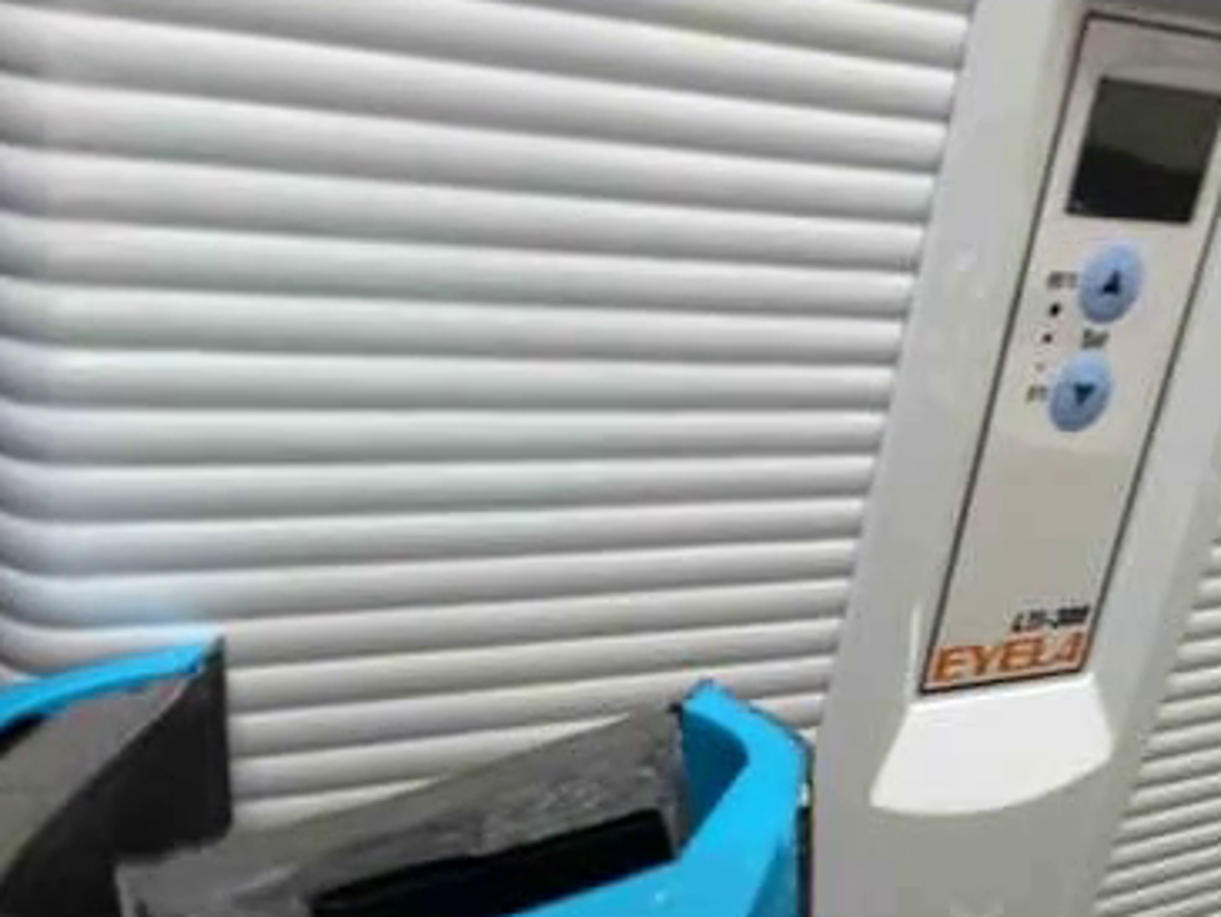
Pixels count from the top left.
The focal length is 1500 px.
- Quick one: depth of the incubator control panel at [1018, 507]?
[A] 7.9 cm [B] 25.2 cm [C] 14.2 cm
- [B]
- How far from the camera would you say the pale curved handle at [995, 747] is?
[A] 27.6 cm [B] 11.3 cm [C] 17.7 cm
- [A]
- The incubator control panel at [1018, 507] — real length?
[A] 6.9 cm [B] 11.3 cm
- [B]
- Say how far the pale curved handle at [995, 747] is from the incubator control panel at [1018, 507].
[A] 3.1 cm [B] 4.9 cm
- [B]
